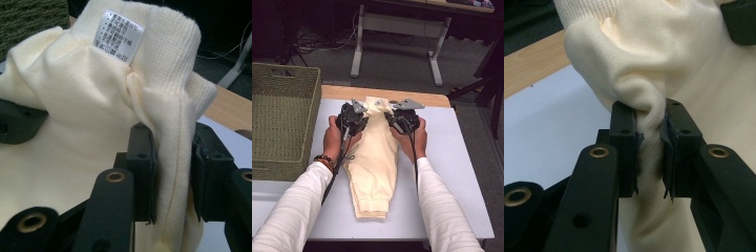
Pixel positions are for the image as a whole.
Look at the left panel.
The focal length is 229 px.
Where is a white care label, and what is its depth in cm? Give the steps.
Position in the image: (120, 35)
Edges: (99, 26), (138, 46)
Size in pixels = sqrt((138 - 99)^2 + (46 - 26)^2) = 44 px
Physical size: about 1.8 cm
Depth = focal length * physical size / size in pixels = 229 * 1.8 / 44 = 9.4 cm
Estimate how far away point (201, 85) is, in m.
0.087
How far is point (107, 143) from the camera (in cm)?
10.3
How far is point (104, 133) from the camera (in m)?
0.100
